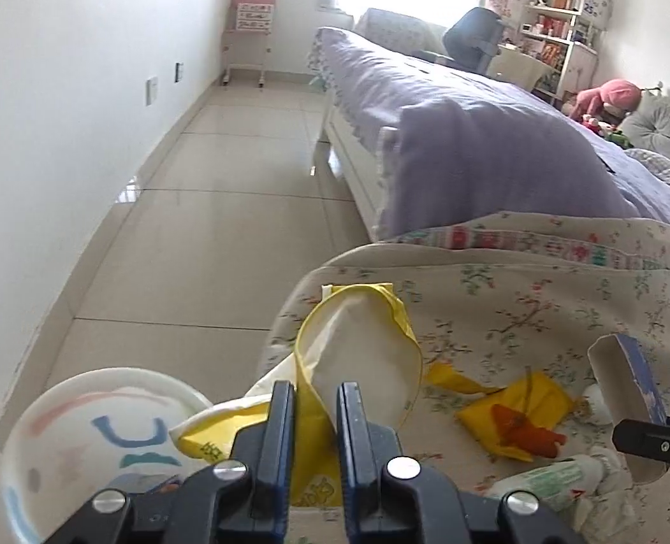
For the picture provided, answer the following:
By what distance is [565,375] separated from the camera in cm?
34.6

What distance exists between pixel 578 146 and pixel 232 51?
9.424 feet

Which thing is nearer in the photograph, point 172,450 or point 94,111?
point 172,450

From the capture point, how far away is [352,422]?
3.69 inches

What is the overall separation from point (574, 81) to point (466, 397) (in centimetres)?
314.9

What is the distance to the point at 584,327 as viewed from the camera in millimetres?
320

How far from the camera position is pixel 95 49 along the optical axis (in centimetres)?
63.9

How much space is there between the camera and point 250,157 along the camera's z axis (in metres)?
1.468

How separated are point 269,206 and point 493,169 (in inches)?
36.40

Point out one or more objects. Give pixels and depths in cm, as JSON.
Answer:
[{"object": "yellow wrapper", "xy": [363, 355], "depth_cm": 14.3}, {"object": "floral blanket", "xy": [554, 304], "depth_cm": 32.2}, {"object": "yellow packet", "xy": [547, 397], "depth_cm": 30.6}, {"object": "white bin", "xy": [95, 437], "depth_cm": 29.1}, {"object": "floor", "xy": [204, 202], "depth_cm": 113.8}]

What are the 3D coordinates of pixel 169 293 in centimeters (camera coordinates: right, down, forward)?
(-36.1, 4.3, 80.2)

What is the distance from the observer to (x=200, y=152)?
1.450m

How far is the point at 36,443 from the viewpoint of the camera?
221 mm

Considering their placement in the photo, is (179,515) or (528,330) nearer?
(179,515)

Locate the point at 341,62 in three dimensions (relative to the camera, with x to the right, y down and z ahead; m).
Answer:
(0.027, -0.683, 1.150)

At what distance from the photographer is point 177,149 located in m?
1.453

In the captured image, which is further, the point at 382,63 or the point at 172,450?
the point at 382,63

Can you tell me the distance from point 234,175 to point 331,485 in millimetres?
1322
